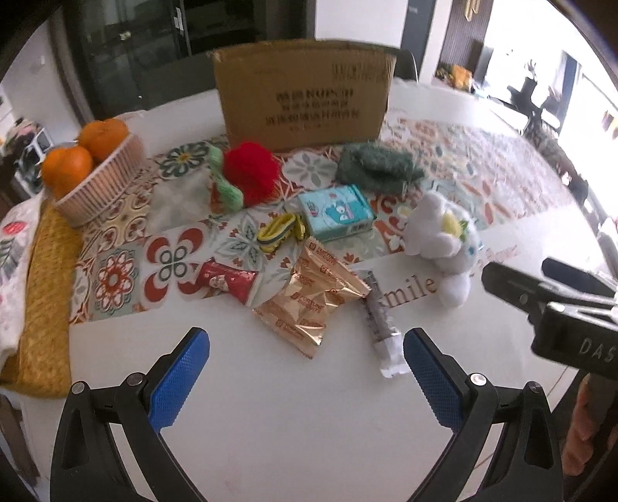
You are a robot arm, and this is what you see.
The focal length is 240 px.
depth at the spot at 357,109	28 cm
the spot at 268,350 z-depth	20 cm
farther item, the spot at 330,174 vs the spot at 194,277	The spot at 330,174
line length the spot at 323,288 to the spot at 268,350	7 cm
